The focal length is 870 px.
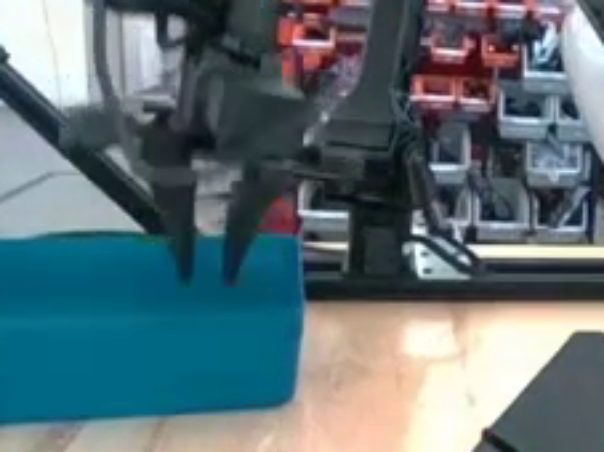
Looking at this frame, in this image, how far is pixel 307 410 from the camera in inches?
22.11

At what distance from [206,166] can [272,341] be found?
0.12 m

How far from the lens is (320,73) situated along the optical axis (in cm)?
231.3

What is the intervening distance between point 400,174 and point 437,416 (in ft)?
0.83

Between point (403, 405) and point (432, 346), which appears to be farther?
point (432, 346)

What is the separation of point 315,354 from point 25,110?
0.30m

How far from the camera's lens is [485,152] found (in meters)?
2.32

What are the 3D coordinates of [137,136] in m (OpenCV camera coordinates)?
(-0.092, -0.053, 0.544)

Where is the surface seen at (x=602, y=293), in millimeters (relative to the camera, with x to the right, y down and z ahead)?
(266, 61, 733)

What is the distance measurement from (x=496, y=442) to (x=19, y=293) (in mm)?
673

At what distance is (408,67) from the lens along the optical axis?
73.7 cm

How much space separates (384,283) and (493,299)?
0.318 feet

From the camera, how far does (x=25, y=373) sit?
21.66 inches

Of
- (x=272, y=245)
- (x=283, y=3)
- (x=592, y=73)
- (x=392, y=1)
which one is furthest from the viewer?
(x=392, y=1)

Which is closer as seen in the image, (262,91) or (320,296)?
(262,91)

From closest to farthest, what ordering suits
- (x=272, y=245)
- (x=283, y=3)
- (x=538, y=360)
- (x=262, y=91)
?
1. (x=262, y=91)
2. (x=283, y=3)
3. (x=538, y=360)
4. (x=272, y=245)

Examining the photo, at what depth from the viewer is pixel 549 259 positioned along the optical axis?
2.605 feet

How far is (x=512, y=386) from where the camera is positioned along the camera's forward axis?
578 mm

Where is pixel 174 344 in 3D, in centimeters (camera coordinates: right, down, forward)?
(-7.2, 7.0, 54.7)

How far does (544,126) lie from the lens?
223.0cm

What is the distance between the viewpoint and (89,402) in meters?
0.56

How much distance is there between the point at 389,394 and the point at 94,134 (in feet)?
0.80
